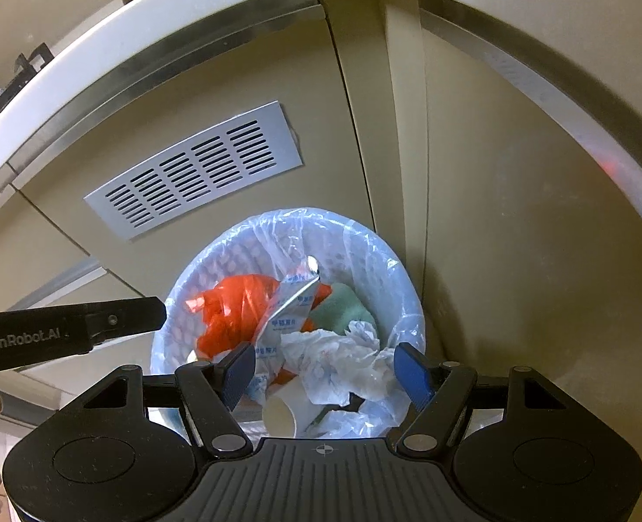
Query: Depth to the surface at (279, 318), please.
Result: Around 25.9 centimeters.
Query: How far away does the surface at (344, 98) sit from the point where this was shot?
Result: It's 27.4 centimeters away.
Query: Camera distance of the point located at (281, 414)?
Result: Maybe 22.5 centimeters.
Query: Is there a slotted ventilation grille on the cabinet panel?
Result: Yes, a slotted ventilation grille is fitted to the cabinet panel.
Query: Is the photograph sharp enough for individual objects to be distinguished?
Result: Yes, the photograph is reasonably sharp and individual objects can be distinguished.
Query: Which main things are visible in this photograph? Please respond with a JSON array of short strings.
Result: ["black robotic gripper", "bin with a translucent liner", "orange-red crumpled plastic", "crumpled white plastic", "green item", "pale cylindrical item", "ventilation grille", "beige cabinet panels"]
